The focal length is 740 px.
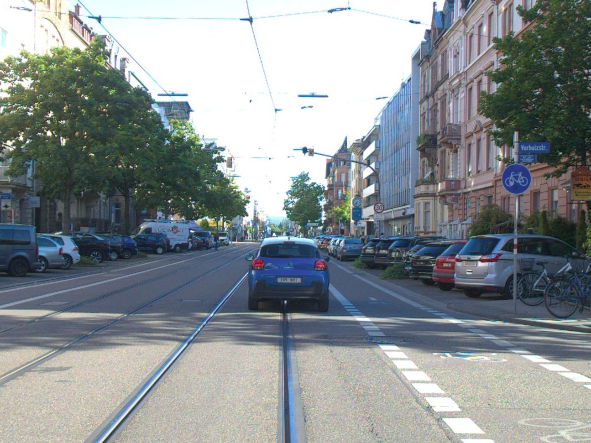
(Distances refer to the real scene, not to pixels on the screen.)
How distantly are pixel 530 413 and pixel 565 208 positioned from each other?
28692mm

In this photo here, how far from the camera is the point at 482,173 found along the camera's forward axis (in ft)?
155

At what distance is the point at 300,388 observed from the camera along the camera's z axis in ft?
24.5

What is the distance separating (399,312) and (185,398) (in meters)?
9.02

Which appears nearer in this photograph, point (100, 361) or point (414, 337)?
point (100, 361)

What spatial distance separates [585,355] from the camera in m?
9.88

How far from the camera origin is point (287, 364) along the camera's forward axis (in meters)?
9.01

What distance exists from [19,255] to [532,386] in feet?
74.3

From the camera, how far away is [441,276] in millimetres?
21633

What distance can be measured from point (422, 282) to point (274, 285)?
510 inches

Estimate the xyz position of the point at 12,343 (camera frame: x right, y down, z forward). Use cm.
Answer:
(-399, 164, 1040)

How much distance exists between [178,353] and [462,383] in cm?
375

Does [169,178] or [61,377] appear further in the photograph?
[169,178]

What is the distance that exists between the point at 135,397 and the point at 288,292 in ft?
25.3

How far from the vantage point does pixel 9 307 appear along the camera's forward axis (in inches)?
618

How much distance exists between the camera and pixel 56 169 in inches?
1219

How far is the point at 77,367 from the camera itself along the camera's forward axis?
8.51 meters

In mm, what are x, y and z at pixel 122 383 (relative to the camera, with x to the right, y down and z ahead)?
(-1806, 1610, 7706)

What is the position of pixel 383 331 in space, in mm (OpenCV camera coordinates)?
(1430, 1708, 11903)

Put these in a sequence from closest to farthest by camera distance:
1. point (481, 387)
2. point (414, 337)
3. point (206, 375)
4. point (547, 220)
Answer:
point (481, 387), point (206, 375), point (414, 337), point (547, 220)

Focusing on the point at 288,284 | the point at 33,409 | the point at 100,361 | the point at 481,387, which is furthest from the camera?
the point at 288,284

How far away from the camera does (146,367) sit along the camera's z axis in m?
8.56

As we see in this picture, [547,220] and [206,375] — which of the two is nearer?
[206,375]
